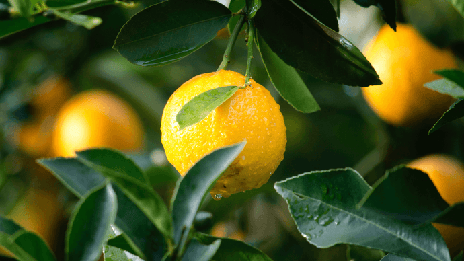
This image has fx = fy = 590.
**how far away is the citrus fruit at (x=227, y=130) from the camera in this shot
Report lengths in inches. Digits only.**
12.7

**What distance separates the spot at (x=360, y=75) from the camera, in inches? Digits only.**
13.0

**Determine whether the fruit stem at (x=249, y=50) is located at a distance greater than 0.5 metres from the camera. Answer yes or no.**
no

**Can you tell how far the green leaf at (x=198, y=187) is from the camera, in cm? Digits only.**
28.5

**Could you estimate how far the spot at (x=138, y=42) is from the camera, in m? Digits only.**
0.331

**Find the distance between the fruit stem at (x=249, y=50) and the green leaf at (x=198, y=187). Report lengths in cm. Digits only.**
9.3

